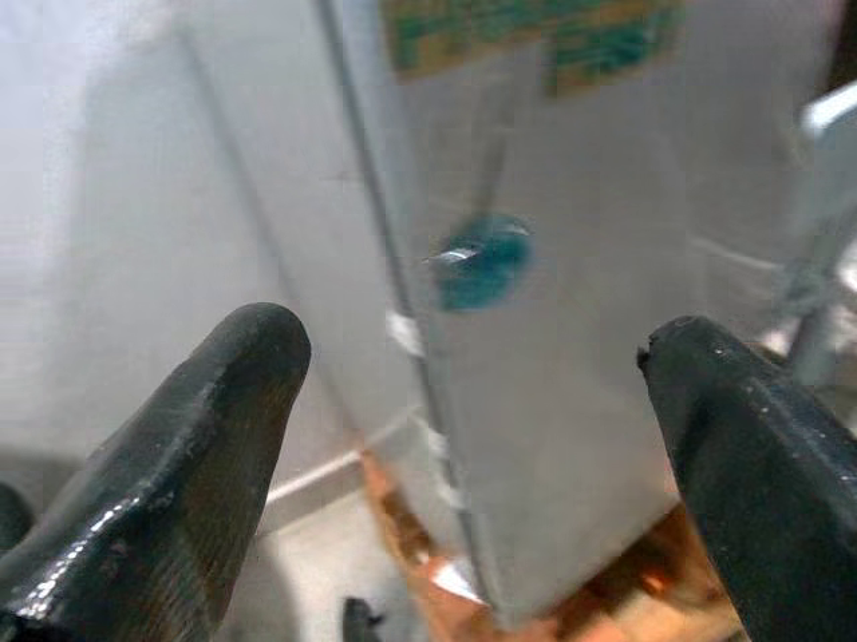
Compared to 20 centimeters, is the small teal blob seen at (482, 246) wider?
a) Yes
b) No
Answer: b) No
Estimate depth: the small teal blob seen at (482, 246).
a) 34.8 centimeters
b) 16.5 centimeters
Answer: a) 34.8 centimeters
